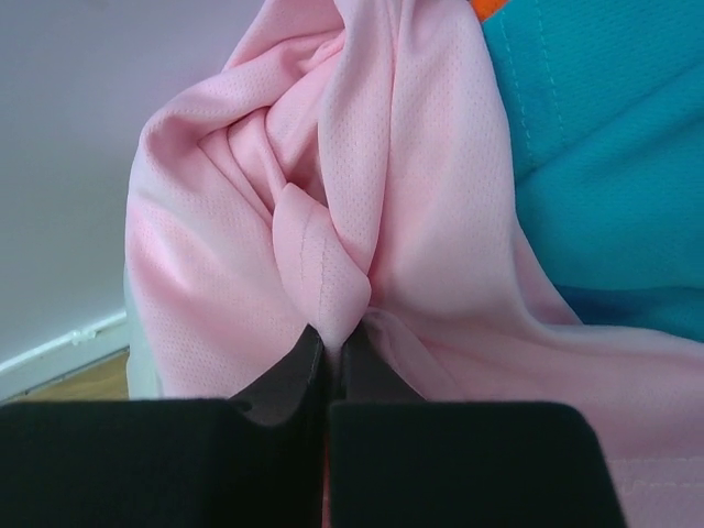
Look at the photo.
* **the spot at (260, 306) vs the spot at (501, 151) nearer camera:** the spot at (501, 151)
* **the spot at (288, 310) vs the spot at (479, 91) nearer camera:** the spot at (479, 91)
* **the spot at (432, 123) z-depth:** 12.3 centimetres
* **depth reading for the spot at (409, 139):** 12.5 centimetres
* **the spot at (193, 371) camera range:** 13.4 centimetres
